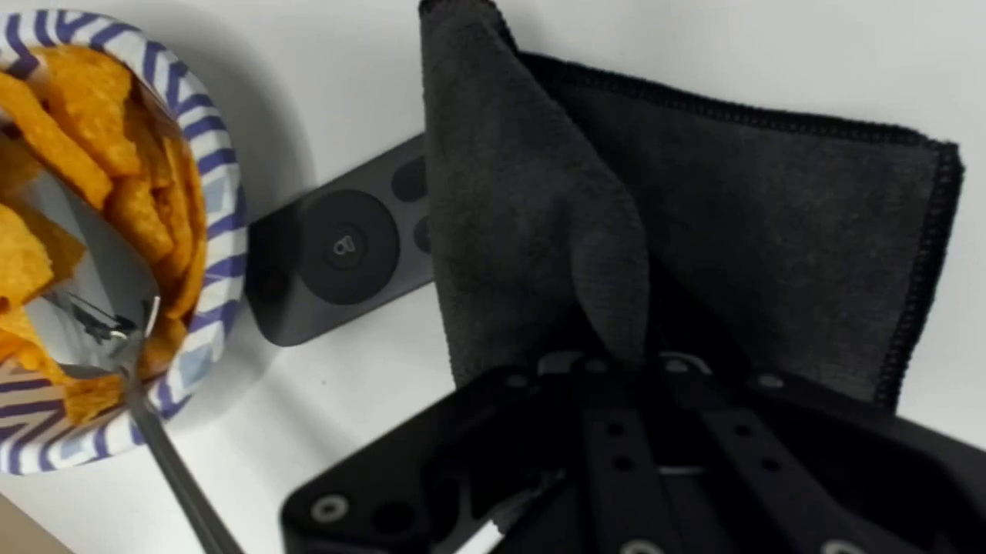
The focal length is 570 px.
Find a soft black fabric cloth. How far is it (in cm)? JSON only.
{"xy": [730, 221], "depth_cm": 17.4}
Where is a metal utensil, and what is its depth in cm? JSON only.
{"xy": [94, 316], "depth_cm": 18.3}
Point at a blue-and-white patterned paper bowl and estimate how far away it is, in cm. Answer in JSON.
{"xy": [42, 447], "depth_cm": 17.4}
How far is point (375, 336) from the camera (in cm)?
19.4
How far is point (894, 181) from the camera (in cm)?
16.5
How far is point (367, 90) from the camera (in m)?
0.20
